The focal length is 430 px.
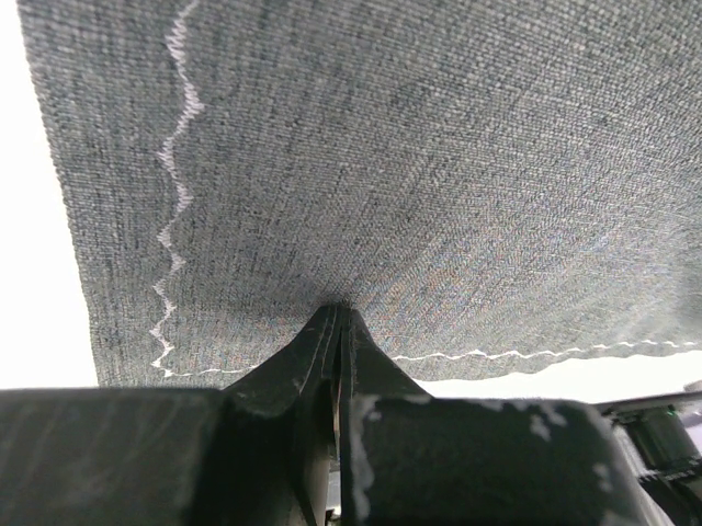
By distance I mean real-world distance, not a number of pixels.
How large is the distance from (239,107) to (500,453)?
0.068m

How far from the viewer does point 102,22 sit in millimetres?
59

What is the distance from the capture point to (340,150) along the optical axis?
0.089m

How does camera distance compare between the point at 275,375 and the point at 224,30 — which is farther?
the point at 275,375

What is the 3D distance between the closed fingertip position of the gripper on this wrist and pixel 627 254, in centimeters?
10.8

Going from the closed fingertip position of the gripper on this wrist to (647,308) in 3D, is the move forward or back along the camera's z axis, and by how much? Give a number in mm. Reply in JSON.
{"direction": "forward", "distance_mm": 62}

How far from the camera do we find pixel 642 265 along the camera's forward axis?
0.167 metres

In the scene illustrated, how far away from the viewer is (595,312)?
7.89 inches

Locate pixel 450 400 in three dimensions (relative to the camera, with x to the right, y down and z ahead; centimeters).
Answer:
(0.7, 1.0, 3.3)

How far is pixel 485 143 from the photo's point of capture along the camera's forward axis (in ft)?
0.312

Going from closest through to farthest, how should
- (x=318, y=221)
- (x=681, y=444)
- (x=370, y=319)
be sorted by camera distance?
(x=318, y=221) → (x=370, y=319) → (x=681, y=444)

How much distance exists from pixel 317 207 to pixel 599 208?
86 mm

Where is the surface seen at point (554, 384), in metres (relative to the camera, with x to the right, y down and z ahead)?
(0.143, 0.084, 0.307)

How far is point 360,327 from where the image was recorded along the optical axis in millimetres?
119

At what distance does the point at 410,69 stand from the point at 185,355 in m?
0.120

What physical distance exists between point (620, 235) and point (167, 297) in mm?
144

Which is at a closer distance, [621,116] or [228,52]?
[228,52]

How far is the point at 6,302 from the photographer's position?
105 millimetres

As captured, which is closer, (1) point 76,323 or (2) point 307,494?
(2) point 307,494

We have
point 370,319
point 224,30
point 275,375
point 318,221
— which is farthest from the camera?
point 370,319

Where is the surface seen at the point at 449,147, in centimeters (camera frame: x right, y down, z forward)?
(2.0, -2.6, 9.4)

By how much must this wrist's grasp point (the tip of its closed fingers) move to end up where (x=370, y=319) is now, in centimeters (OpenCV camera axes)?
(1.0, 0.3, 0.6)

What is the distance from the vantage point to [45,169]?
77mm

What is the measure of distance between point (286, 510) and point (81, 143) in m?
0.070

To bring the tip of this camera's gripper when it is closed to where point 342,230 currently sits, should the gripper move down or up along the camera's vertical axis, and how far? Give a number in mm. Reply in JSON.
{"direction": "up", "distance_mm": 25}

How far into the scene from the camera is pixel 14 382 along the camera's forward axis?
0.139 meters

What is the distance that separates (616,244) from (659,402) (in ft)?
1.588
